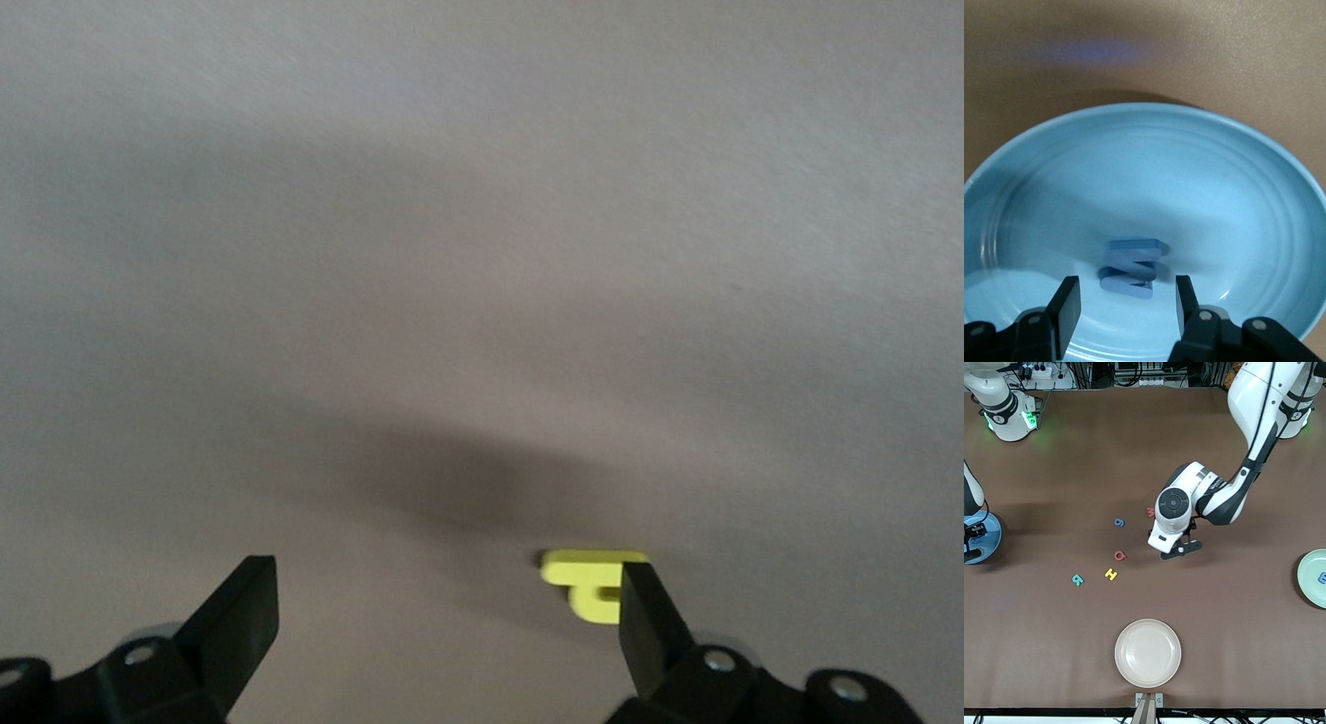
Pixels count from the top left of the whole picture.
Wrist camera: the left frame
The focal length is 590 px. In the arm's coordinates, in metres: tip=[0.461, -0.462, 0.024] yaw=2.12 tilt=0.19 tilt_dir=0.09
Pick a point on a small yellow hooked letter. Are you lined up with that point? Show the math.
Small yellow hooked letter: at (588, 581)
Going straight down, the gripper lands at: (464, 527)
Error right in the picture ≈ 0.041 m
Error up in the picture ≈ -0.015 m
Picture right, in the arm's axes = (cos(yaw), sin(yaw)) = (cos(2.12), sin(2.12)) = (-0.522, 0.853)
Picture up, in the arm's axes = (-sin(yaw), cos(yaw)) = (-0.853, -0.522)
Move = error right · picture right + error up · picture up = 0.041 · (-0.522, 0.853) + (-0.015) · (-0.853, -0.522) = (-0.009, 0.043) m
Target = tip + move = (0.461, -0.462) + (-0.009, 0.043) = (0.452, -0.419) m
Length of the move = √((-0.009)² + 0.043²) = 0.044 m
Lined up (within 0.02 m)? 0.044 ≥ 0.02, so no
